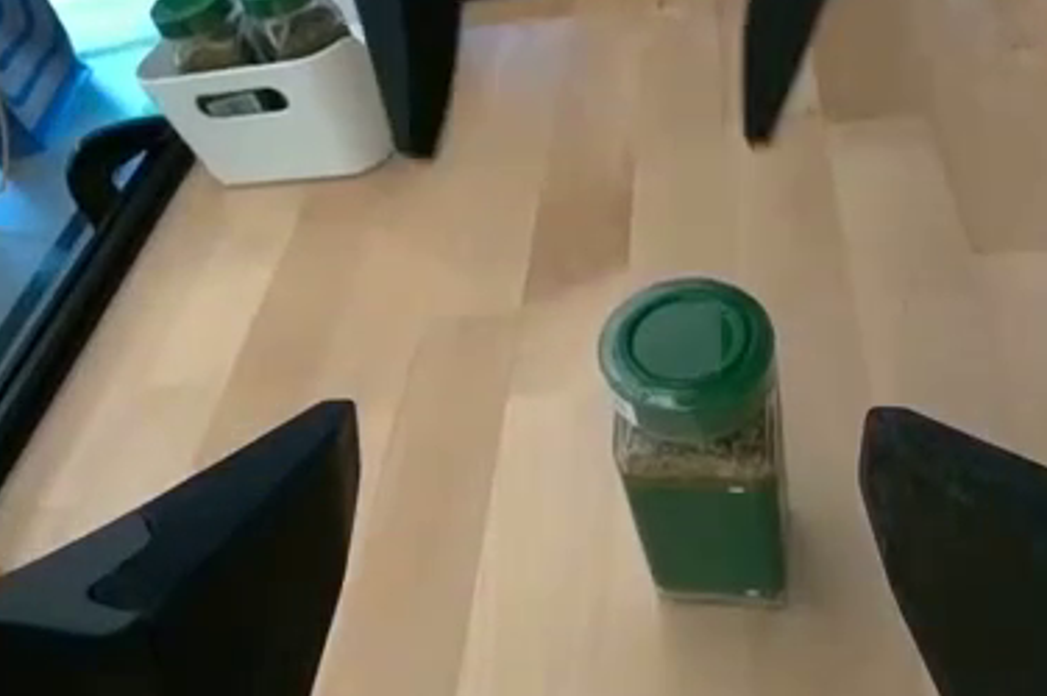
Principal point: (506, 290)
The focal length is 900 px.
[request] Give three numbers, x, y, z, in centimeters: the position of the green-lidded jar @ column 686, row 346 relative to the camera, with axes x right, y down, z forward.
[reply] (4.5, 1.4, 22.9)
